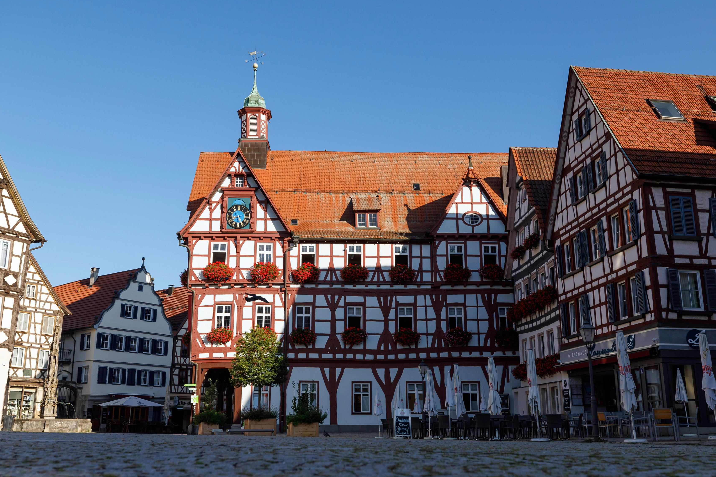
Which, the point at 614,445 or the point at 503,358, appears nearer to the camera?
the point at 614,445

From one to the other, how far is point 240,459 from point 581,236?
22.3 m

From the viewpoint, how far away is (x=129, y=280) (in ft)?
170

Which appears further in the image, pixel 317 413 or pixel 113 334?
pixel 113 334

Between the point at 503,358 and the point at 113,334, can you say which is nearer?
the point at 503,358

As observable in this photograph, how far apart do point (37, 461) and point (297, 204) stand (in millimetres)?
33173

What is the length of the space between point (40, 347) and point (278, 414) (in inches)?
674

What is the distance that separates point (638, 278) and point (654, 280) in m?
0.69

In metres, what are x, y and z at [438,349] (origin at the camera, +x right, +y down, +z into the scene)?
(4.08, 5.62, 38.33)

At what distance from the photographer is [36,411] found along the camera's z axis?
142 ft

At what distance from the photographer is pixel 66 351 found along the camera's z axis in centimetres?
5031

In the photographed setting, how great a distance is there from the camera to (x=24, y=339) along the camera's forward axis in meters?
44.5

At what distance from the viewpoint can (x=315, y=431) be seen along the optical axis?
29.2m

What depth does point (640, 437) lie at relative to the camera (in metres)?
21.5

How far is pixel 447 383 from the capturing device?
3002cm

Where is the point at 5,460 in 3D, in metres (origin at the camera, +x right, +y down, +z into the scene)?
(-4.16, 2.62, 9.09)

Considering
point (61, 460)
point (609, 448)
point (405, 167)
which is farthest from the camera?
point (405, 167)

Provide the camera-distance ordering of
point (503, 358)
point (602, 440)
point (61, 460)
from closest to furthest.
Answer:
point (61, 460), point (602, 440), point (503, 358)

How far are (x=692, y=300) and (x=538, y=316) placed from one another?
34.9 feet

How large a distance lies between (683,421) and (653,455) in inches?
543

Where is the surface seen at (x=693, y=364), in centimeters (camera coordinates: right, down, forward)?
(1047, 393, 2329)

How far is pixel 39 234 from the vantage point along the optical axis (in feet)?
122

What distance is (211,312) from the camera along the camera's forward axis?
3804 cm
